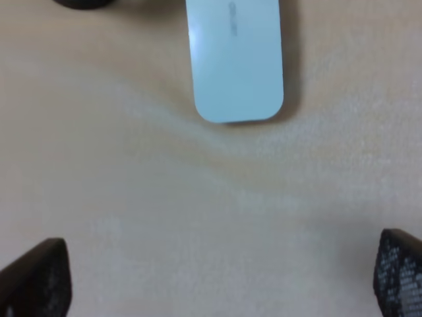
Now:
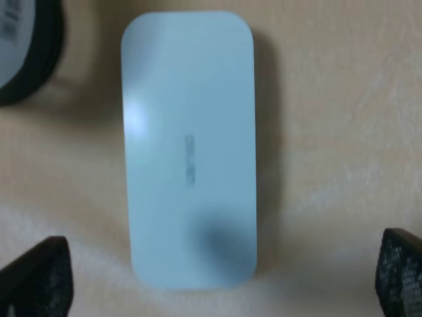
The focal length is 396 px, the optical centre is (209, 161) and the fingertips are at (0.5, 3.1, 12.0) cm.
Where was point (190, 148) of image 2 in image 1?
[233, 11]
